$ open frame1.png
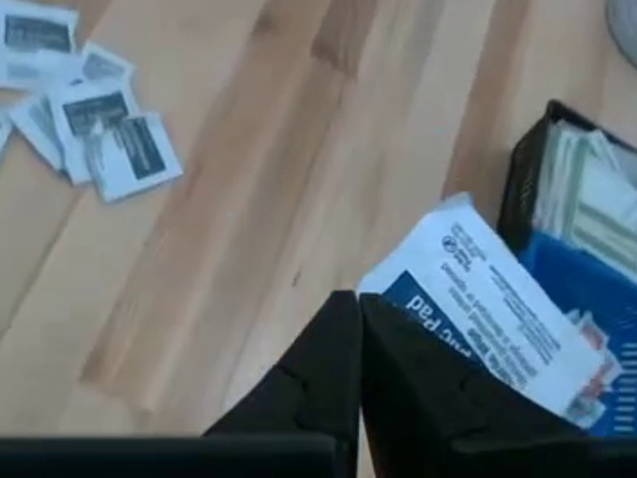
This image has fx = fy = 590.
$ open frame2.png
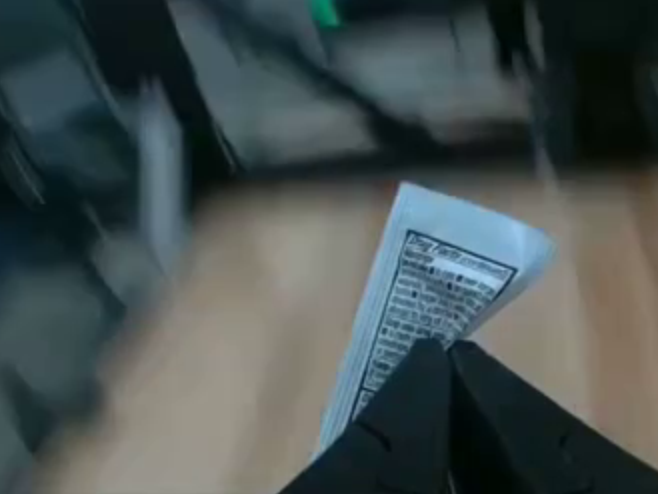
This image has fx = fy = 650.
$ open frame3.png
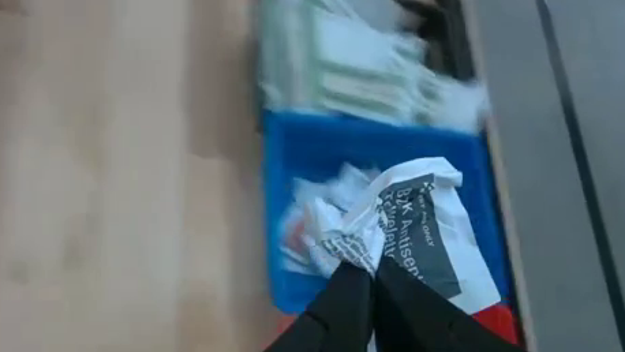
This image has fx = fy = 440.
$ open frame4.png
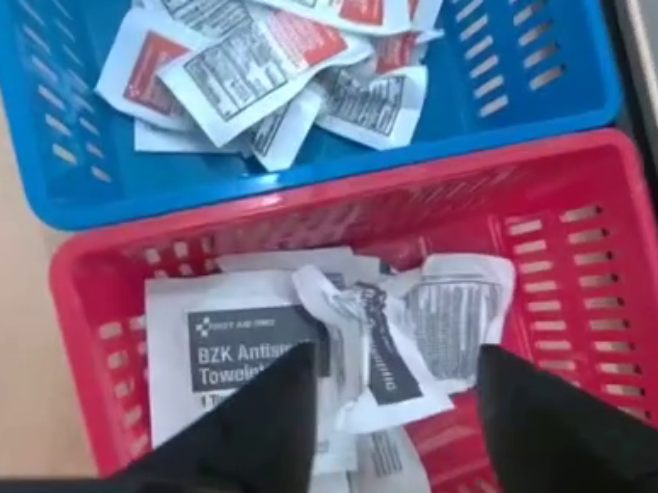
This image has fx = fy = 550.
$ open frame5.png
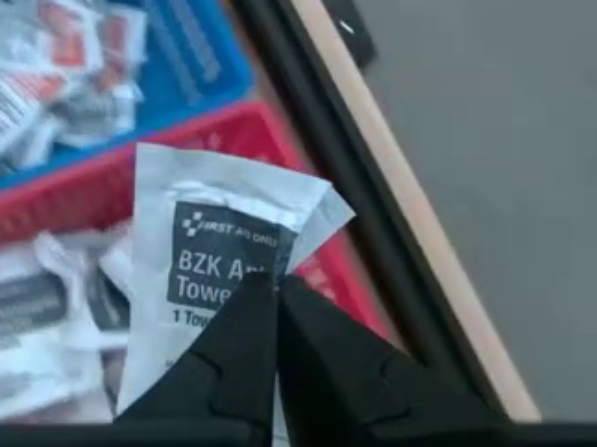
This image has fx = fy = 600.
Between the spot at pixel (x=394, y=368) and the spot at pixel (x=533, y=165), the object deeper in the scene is the spot at pixel (x=533, y=165).
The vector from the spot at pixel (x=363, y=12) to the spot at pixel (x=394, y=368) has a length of 137.4 centimetres.
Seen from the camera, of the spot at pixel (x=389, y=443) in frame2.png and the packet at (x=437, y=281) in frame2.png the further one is the packet at (x=437, y=281) in frame2.png.
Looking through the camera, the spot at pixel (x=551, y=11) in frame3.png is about 201.7 centimetres away.
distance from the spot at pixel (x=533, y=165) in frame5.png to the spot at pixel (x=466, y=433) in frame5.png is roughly 144.0 centimetres
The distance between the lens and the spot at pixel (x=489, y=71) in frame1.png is 48.3 centimetres.
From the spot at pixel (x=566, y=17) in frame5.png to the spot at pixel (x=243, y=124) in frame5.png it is 152.3 centimetres.
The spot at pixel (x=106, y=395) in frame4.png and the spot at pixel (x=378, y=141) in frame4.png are 11.6 centimetres apart.
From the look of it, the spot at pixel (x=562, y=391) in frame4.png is 8.0 centimetres from the camera.
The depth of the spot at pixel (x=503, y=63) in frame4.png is 18.4 centimetres.
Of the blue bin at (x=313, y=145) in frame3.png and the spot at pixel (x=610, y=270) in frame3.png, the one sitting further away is the spot at pixel (x=610, y=270) in frame3.png.
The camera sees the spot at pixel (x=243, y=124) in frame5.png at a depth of 22.6 centimetres.
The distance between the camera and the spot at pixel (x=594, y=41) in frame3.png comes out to 207.0 centimetres.
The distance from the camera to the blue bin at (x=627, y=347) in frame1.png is 45.3 centimetres.
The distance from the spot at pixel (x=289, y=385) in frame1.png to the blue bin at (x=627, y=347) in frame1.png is 45.7 centimetres.
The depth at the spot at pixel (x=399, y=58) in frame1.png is 44.8 centimetres.
